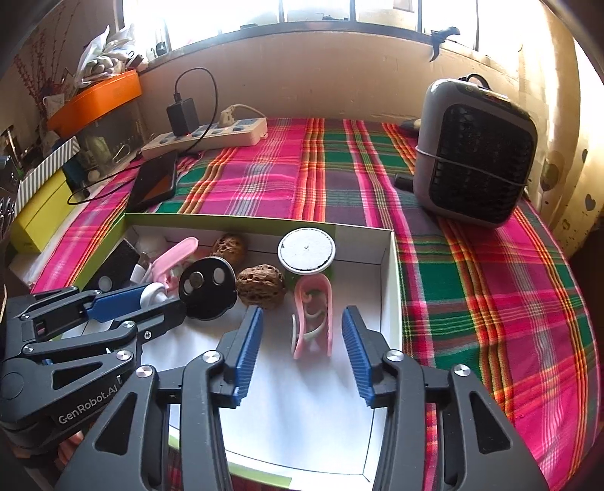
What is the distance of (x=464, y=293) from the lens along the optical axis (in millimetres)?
143

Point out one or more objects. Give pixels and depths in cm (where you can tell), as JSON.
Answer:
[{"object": "pink clip", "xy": [313, 317], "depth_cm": 12.5}, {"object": "black disc", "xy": [208, 287], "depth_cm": 13.8}, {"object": "grey fan heater", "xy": [476, 155], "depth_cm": 13.6}, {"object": "orange box", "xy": [98, 100]}, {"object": "round silver lid", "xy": [307, 249], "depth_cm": 13.6}]

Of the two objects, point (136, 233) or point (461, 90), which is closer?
point (461, 90)

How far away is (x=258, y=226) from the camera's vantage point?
158 mm

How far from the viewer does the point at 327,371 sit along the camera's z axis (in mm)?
119

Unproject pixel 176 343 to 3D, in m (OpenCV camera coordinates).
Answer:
(-0.083, 0.060, 0.132)

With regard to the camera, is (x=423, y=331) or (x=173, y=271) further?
(x=173, y=271)

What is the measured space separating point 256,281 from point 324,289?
0.127ft

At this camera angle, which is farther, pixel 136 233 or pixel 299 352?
pixel 136 233

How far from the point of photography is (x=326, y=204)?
0.217 metres

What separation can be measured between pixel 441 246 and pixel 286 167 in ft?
0.643

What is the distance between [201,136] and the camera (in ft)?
1.074

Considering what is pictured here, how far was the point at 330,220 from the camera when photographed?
0.664 feet

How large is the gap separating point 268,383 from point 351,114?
490 millimetres

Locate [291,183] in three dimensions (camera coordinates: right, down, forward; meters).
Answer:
(-0.009, -0.076, 0.243)

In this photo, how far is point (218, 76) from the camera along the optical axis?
1.220ft

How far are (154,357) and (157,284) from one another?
5.1 centimetres

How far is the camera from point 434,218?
0.198m
